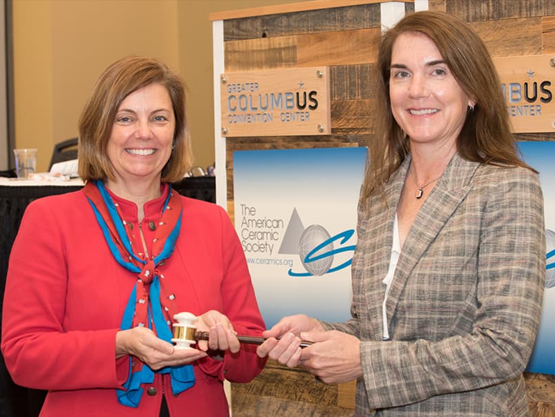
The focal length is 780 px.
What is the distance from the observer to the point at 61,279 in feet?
6.16

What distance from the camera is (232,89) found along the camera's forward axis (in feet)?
9.18

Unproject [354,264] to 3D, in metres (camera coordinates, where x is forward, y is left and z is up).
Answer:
(1.93, -0.19, -0.14)

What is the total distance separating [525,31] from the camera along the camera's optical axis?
232 centimetres

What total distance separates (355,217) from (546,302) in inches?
26.1

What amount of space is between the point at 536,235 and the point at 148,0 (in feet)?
19.3

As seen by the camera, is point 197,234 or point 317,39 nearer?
point 197,234

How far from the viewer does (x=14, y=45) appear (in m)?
6.25

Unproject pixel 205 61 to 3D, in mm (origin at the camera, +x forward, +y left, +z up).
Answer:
(6867, 630, 1288)

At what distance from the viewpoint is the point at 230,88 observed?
2803 mm

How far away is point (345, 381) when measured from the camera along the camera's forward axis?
1761 millimetres

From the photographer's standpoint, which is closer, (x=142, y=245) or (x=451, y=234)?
(x=451, y=234)

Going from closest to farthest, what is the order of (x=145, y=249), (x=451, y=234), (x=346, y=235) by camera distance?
(x=451, y=234), (x=145, y=249), (x=346, y=235)

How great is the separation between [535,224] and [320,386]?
4.24ft

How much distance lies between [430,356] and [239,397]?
1.35m

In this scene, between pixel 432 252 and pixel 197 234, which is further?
pixel 197 234

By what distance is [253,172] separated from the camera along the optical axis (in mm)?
2781

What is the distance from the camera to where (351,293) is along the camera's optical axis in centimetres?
262

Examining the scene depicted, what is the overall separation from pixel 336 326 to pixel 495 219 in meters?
0.56

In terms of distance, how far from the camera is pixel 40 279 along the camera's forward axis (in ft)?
6.06

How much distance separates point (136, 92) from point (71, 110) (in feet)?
14.7

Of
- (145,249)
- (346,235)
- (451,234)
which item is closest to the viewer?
(451,234)

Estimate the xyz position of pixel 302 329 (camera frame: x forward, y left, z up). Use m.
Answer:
(1.93, -0.06, -0.30)
